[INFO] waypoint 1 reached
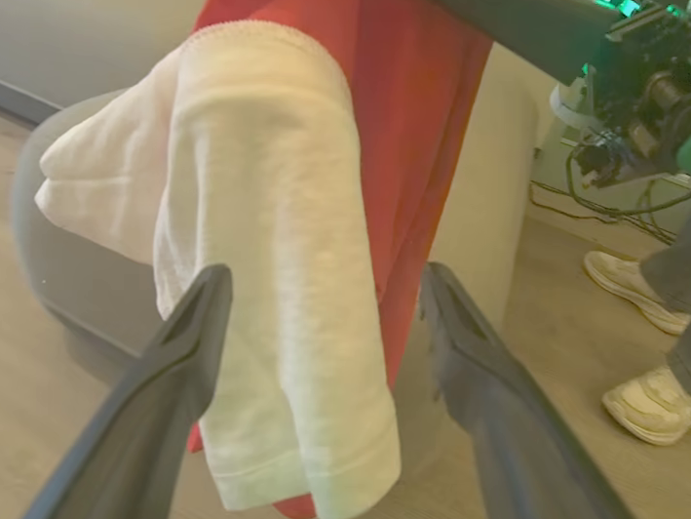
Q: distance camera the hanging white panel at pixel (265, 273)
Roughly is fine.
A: 13 centimeters
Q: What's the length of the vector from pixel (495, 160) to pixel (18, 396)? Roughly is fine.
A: 76 centimeters
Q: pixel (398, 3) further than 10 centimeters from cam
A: yes
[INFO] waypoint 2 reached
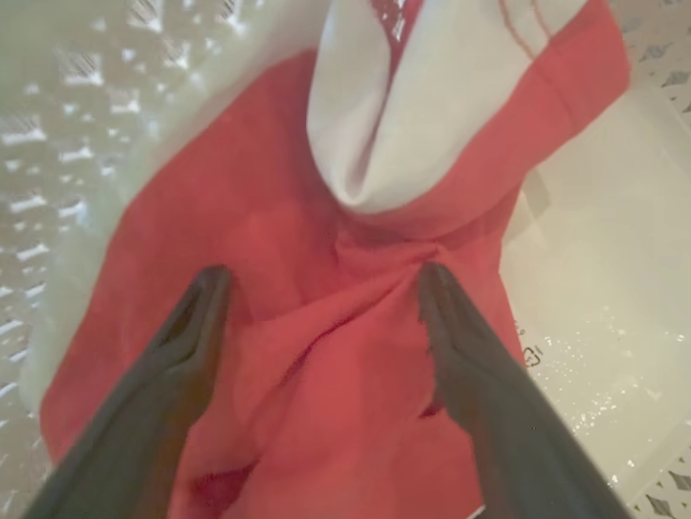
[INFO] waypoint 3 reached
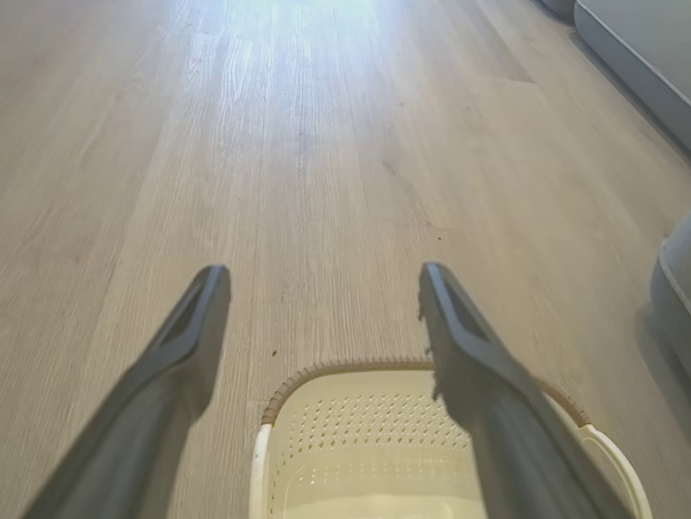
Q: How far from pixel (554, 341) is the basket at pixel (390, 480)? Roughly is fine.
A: 33 centimeters
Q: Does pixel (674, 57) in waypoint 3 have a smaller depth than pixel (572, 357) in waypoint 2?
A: no
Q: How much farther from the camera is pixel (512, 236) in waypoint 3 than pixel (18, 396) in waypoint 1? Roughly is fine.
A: 21 centimeters
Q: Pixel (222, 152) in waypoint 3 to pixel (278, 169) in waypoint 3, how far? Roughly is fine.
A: 11 centimeters
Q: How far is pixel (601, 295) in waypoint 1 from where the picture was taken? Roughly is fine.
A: 117 centimeters
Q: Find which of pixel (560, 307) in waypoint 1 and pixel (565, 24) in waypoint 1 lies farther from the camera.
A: pixel (560, 307) in waypoint 1
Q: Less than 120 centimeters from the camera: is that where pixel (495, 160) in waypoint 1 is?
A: yes
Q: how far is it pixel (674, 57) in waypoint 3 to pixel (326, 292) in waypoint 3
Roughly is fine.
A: 113 centimeters
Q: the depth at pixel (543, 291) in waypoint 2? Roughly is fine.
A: 20 centimeters
